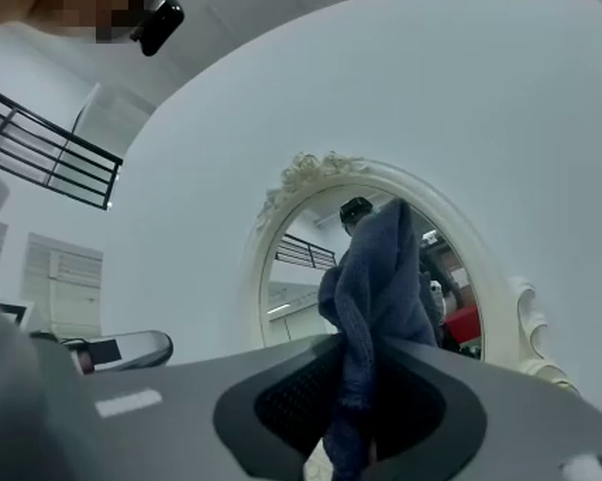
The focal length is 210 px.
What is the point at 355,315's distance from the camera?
9.2 cm

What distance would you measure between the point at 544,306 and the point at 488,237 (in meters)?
0.146

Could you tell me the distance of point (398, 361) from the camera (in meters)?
0.071

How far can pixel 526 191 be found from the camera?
9.18 inches

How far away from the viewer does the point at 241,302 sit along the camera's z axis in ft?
1.636

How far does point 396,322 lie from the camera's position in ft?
0.308

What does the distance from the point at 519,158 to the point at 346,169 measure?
0.351 meters

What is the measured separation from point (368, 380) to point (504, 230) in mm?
351

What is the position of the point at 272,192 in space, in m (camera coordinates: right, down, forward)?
(-0.067, -0.110, 0.499)

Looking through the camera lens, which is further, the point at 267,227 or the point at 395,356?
the point at 267,227

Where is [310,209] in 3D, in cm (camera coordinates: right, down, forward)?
(2.2, -7.5, 51.4)

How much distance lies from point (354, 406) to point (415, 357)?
0.035 m

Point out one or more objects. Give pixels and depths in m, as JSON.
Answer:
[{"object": "blue cloth", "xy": [377, 284], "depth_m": 0.095}]

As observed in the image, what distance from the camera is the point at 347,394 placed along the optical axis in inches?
3.20

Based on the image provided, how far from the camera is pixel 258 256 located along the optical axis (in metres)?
0.514

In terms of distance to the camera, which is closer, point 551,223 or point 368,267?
point 368,267

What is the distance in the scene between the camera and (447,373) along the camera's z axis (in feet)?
0.182

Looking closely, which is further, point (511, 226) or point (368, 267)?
point (511, 226)
